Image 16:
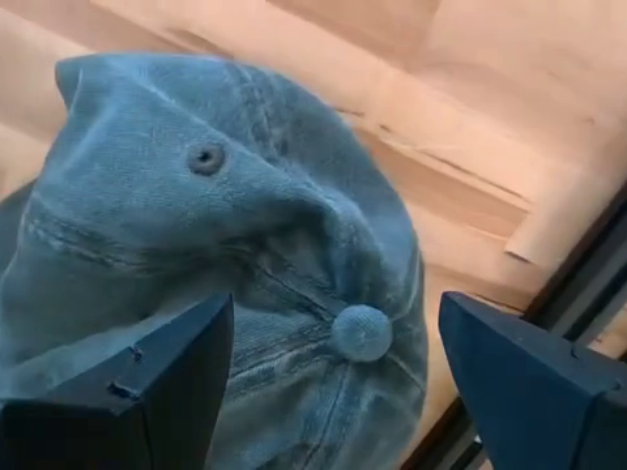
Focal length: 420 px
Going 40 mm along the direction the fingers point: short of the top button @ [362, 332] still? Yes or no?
No.
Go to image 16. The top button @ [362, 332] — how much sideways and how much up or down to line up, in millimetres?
right by 7 and down by 18
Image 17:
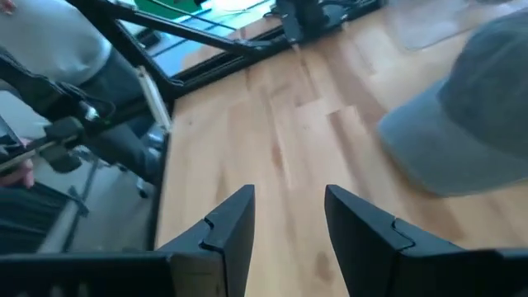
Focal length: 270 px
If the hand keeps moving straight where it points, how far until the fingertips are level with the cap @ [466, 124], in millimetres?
185
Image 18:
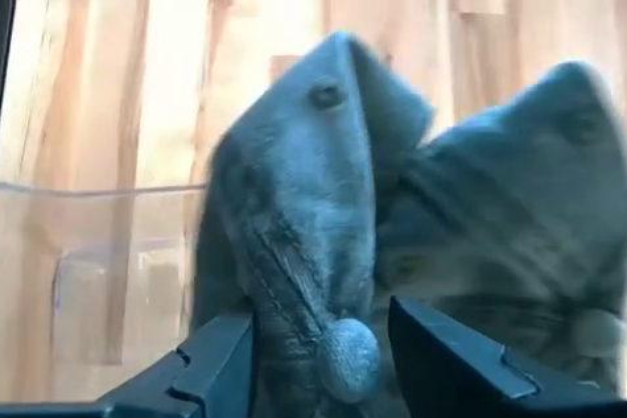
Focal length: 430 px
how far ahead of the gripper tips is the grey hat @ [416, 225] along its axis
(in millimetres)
33
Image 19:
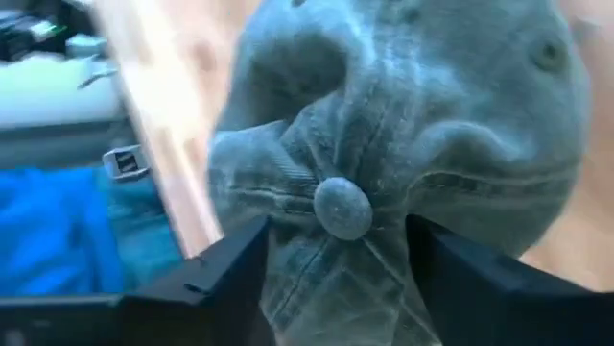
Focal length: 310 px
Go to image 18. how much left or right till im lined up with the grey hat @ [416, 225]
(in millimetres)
right by 29
